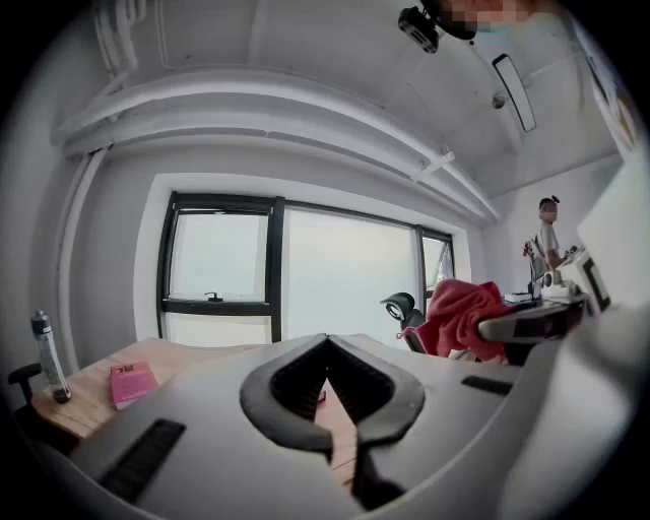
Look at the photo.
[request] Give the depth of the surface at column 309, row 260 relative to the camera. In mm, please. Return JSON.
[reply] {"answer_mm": 1322}
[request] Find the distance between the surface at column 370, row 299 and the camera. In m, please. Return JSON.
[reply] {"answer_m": 1.46}
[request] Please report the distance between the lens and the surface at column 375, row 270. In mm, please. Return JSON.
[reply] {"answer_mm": 1522}
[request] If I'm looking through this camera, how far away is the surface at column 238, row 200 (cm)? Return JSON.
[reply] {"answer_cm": 111}
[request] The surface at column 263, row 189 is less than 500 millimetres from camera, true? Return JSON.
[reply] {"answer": false}
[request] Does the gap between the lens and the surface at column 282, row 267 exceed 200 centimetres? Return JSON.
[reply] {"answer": false}
